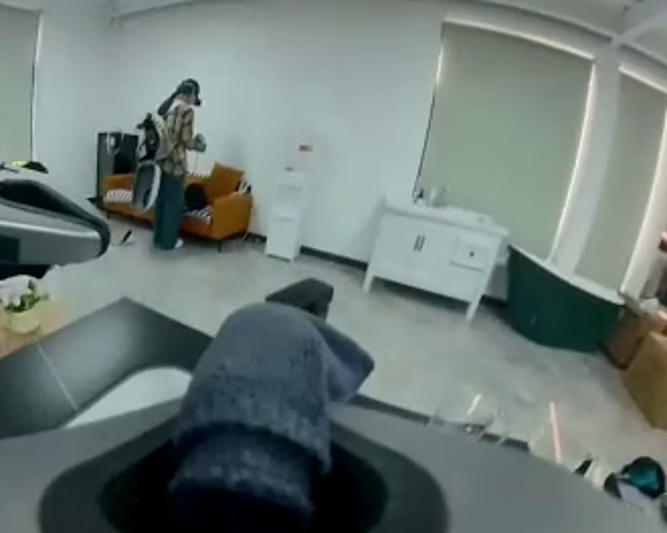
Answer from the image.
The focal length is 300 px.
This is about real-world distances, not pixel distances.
- Can you estimate how far the spot at (53, 130) is from the spot at (65, 279)? No need to be exact.
- about 2.3 m
- how far is the spot at (108, 7) from the spot at (405, 221) in real life
No need to be exact.
- about 4.5 m
- Tell me the depth offset from the spot at (65, 279) to the spot at (53, 130). No need to be exact.
- about 0.7 m
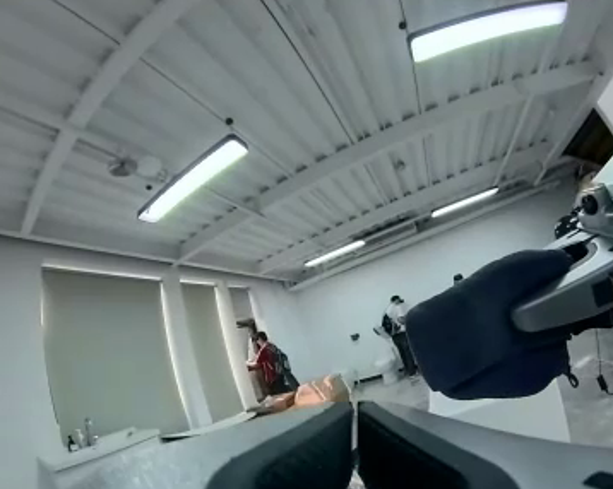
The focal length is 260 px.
- Can you estimate how far the cloth at (488, 327) is from the spot at (391, 240)? No need to be exact.
- about 4.4 m
- how far is the spot at (368, 305) from the spot at (194, 221) in real life
No need to be exact.
- about 3.0 m
- Tell me the depth offset from the cloth at (488, 327) to the spot at (348, 223). No need to be exact.
- about 4.0 m
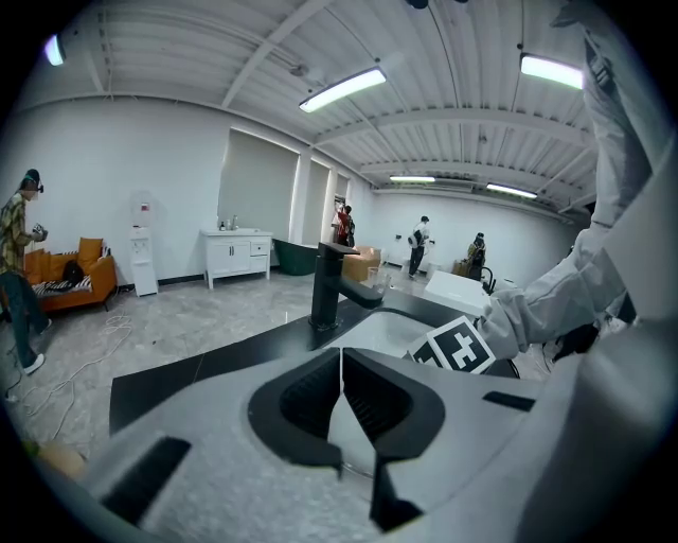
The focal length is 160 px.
- Can you estimate how far the faucet at (333, 285) is from the spot at (485, 300)? No need to be exact.
- about 1.7 m
- how far is the spot at (438, 345) from the spot at (402, 142) in real life
No need to be exact.
- about 3.7 m
- Tell me the depth offset from the spot at (485, 300) to the spot at (402, 142). No need to be exact.
- about 1.3 m
